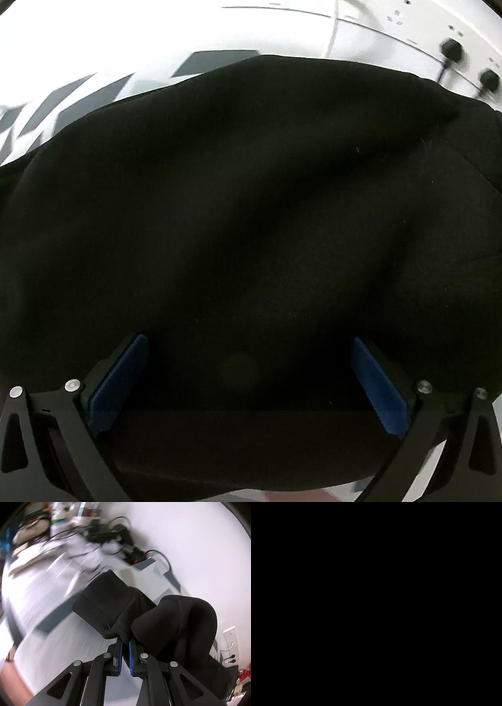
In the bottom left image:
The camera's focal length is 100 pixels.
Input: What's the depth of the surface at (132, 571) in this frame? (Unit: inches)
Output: 9.3 in
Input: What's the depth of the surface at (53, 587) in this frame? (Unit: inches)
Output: 5.4 in
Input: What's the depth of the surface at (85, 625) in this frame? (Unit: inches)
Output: 5.6 in
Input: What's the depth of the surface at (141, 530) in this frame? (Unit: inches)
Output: 12.2 in
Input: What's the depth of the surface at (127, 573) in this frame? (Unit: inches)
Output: 8.9 in
